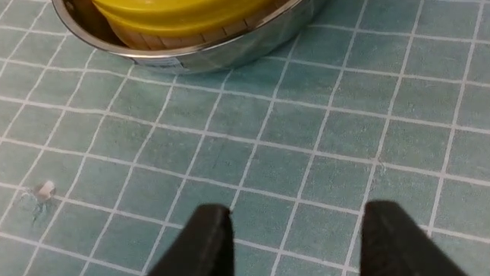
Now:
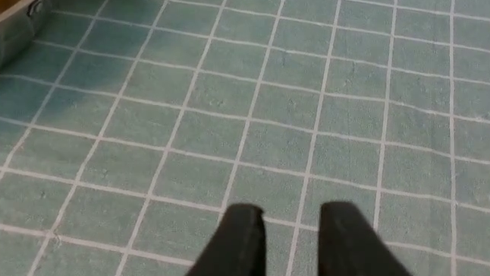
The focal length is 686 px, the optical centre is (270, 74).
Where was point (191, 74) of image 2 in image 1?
[477, 6]
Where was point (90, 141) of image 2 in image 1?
[394, 79]
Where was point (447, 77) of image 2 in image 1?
out of view
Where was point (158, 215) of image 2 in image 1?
[464, 143]
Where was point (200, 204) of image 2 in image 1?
out of view
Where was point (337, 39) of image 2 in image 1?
out of view
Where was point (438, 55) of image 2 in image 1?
out of view
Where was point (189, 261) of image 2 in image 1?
out of view
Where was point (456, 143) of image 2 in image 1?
out of view
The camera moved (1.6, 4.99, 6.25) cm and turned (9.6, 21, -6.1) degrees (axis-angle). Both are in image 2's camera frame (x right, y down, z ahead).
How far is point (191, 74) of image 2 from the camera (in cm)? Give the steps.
Same point in image 1: (477, 6)
Lens distortion: small
Corrected for the turn = (477, 6) rotated by (-9.6, -21, 6.1) degrees = (219, 131)
Shift in y = 131 - 74 = 57 px
Pixels from centre = 131 - 74 = 57 px
Depth = (focal length · move down - pixels from centre · move ahead) / shift = (686 · 4.99 - 57 · 6.25) / 57 = (3423.14 - 356.25) / 57 = 3066.89 / 57 = 53.8 cm
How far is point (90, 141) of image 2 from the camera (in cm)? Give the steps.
Same point in image 1: (394, 79)
Lens distortion: small
Corrected for the turn = (394, 79) rotated by (-9.6, -21, 6.1) degrees = (132, 196)
Shift in y = 196 - 141 = 55 px
Pixels from centre = 196 - 74 = 122 px
Depth = (focal length · move down - pixels from centre · move ahead) / shift = (686 · 4.99 - 122 · 6.25) / 55 = (3423.14 - 762.5) / 55 = 2660.64 / 55 = 48.4 cm
